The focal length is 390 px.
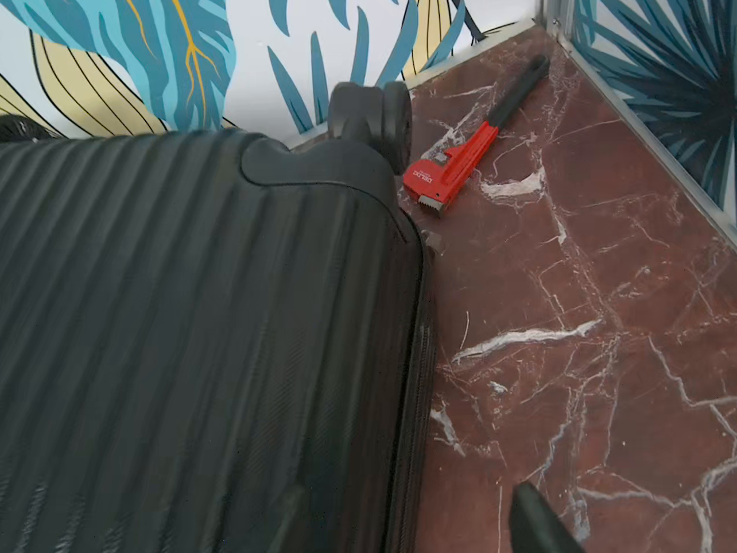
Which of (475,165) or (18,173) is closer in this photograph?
(18,173)

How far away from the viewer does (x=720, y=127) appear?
261mm

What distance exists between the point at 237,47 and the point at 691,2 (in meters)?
0.385

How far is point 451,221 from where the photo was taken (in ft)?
1.004

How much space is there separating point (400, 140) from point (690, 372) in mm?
201

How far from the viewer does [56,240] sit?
17.8cm

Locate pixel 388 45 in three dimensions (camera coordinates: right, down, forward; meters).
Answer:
(0.023, -0.230, 0.417)

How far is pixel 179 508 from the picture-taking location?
0.111m

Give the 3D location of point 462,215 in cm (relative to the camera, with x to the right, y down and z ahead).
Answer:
(7.6, -4.6, 30.5)

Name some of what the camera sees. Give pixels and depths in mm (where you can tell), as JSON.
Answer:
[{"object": "wheel", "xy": [372, 114]}, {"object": "zippers", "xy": [416, 407]}, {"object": "wrench", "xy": [460, 157], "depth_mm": 329}]

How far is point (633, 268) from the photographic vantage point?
239 millimetres

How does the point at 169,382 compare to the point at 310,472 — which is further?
the point at 169,382

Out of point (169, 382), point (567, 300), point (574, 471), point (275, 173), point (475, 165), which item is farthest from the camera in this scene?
point (475, 165)

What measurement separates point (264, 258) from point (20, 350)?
0.315 ft

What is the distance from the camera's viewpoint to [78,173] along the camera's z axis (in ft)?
0.645

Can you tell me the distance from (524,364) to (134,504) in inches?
7.99

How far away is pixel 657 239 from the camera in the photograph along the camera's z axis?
243mm

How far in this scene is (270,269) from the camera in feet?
0.466
